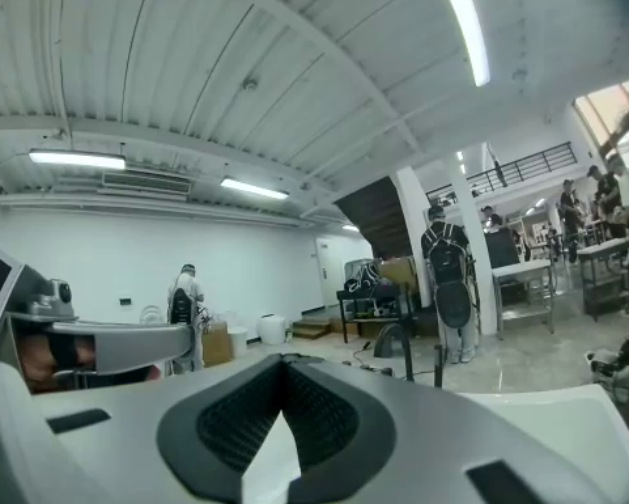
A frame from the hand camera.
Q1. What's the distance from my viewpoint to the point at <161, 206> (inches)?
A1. About 95.2 inches.

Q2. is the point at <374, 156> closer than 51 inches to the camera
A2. No.

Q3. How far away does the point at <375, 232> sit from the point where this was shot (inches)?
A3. About 187.6 inches.

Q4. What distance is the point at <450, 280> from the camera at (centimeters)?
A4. About 168.9 centimeters.

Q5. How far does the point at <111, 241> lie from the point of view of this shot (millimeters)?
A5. About 2068 millimeters.

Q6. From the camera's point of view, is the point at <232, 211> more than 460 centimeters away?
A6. No.

